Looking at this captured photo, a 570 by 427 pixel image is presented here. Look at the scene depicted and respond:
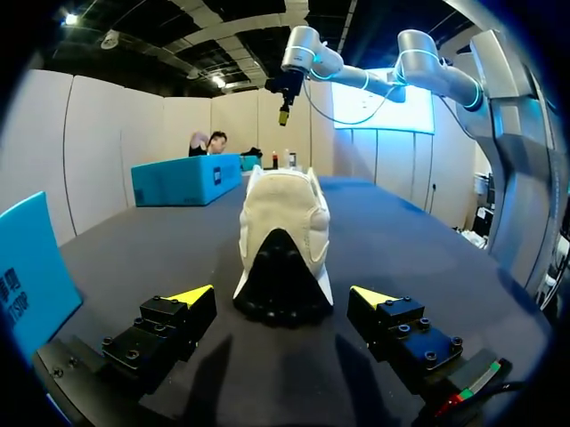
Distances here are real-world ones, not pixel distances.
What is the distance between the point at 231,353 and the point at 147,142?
2602mm

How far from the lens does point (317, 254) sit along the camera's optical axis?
139 millimetres

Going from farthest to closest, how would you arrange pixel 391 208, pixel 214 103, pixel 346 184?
1. pixel 214 103
2. pixel 346 184
3. pixel 391 208

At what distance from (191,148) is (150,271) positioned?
1883 millimetres

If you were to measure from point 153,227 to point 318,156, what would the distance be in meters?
2.161

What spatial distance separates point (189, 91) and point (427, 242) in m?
5.597

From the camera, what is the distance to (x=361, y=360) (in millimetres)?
102

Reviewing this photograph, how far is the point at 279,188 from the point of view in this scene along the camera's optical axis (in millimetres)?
127

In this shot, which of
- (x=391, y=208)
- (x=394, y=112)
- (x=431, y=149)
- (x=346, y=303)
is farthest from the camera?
(x=431, y=149)

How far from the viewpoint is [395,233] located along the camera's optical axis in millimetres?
314

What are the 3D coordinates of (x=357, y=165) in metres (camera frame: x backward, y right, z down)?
(-2.091, 0.897, -0.640)

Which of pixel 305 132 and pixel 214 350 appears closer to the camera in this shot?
pixel 214 350

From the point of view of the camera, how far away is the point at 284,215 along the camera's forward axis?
0.128 m

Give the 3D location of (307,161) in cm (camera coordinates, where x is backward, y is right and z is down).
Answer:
(-229.5, 30.8, -71.4)

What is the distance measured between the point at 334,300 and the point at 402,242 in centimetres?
19.5

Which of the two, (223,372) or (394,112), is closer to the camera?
(223,372)

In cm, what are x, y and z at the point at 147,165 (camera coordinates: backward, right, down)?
(-45.8, -42.3, -16.2)

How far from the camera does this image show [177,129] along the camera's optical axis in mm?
2179

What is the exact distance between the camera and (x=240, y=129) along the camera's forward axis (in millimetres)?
2479

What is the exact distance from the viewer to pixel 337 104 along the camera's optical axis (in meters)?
1.675

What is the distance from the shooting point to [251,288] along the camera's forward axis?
0.140 m

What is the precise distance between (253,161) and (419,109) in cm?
173.6

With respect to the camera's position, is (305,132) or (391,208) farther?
(305,132)
